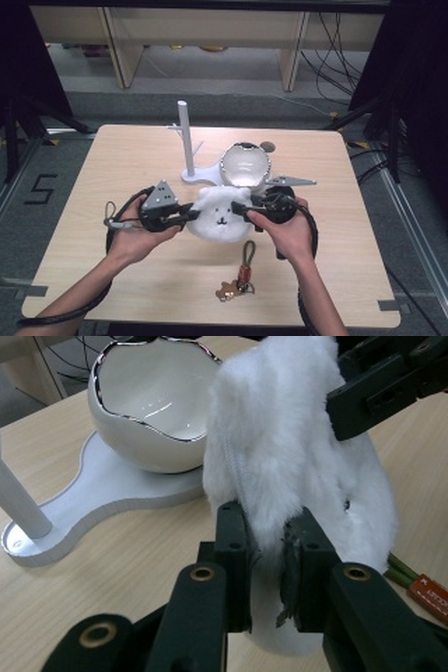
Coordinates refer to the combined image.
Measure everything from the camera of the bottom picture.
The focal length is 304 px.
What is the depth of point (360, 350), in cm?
18.0
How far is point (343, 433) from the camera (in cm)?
13.6
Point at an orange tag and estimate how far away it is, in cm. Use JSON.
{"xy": [439, 597], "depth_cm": 21.2}
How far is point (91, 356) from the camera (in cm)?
189.7
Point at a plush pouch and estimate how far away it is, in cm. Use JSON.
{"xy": [290, 441], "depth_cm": 9.8}
